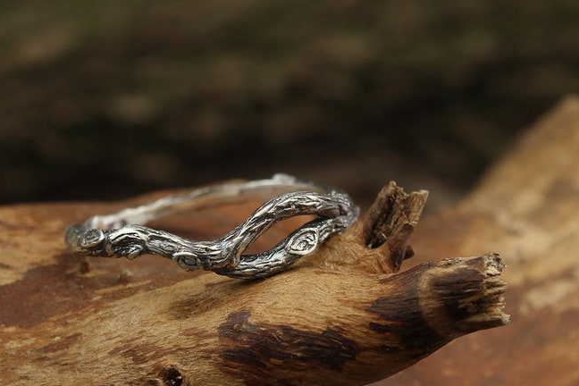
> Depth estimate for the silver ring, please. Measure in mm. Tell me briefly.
Looks like 89 millimeters.
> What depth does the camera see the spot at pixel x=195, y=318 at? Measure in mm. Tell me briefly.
Estimated at 88 millimeters.
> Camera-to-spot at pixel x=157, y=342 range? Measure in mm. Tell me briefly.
Maybe 88 millimeters.
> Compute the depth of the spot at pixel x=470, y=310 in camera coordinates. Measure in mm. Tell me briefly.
The camera is 81 millimeters from the spot at pixel x=470, y=310.
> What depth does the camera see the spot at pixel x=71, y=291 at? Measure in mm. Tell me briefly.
I'd estimate 96 millimeters.
